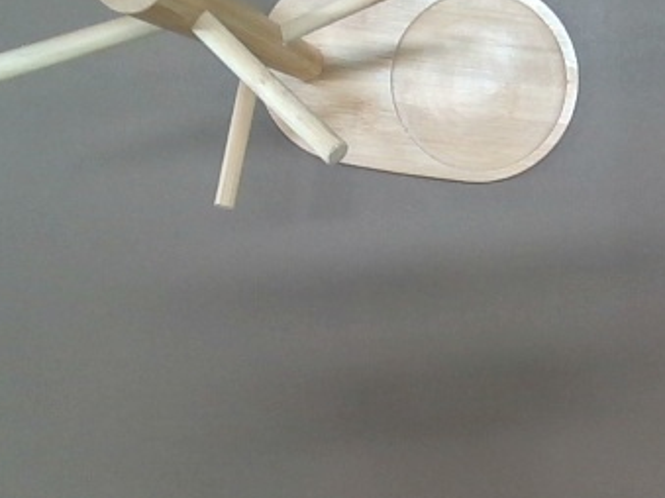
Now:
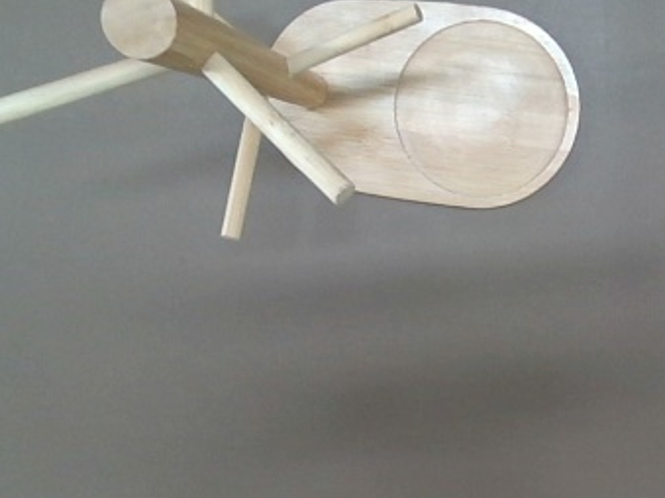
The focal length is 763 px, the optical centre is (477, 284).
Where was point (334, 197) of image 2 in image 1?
[327, 156]
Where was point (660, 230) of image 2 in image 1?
[659, 204]
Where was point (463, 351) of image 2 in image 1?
[461, 327]
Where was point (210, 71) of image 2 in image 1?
[201, 30]
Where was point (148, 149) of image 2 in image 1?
[142, 123]
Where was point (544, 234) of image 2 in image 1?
[542, 208]
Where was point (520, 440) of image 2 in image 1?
[518, 416]
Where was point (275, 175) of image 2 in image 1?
[270, 147]
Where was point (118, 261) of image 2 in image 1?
[113, 236]
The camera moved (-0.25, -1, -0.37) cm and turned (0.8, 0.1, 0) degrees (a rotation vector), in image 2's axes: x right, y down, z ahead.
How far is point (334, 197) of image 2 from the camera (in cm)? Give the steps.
Same point in image 1: (327, 156)
Lens distortion: small
Without the rotation = (327, 156) rotated by (-0.8, -0.1, 0) degrees = (326, 167)
Shift in y = 167 - 197 = -30 px
Pixels from centre = 167 - 284 = -117 px
Depth = (focal length · move down - pixels from centre · move ahead) / shift = (763 · (-1) - (-117) · (-0.37)) / (-30) = (-763 - 43.29) / (-30) = -806.29 / (-30) = 26.9 cm
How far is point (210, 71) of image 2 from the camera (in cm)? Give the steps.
Same point in image 1: (201, 30)
Lens distortion: small
Without the rotation = (201, 30) rotated by (-0.8, -0.1, 0) degrees = (201, 42)
Shift in y = 42 - 71 = -29 px
Pixels from centre = 42 - 284 = -242 px
Depth = (focal length · move down - pixels from centre · move ahead) / shift = (763 · (-1) - (-242) · (-0.37)) / (-29) = (-763 - 89.54) / (-29) = -852.54 / (-29) = 29.4 cm
